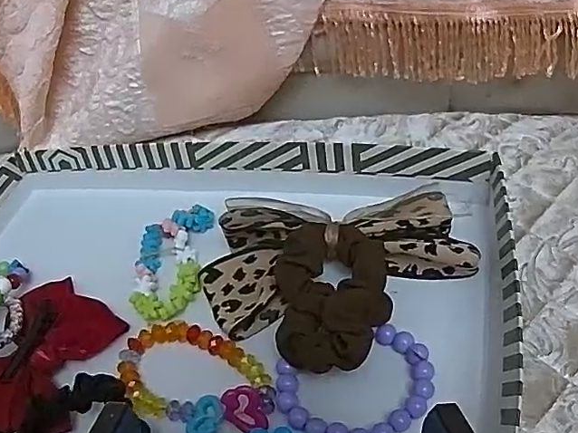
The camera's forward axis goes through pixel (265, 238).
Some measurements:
- Suppose the camera sits at the origin with axes x forward, y left, z up. Where, in centimetres, is the brown scrunchie?
= (23.1, -2.2, -2.4)
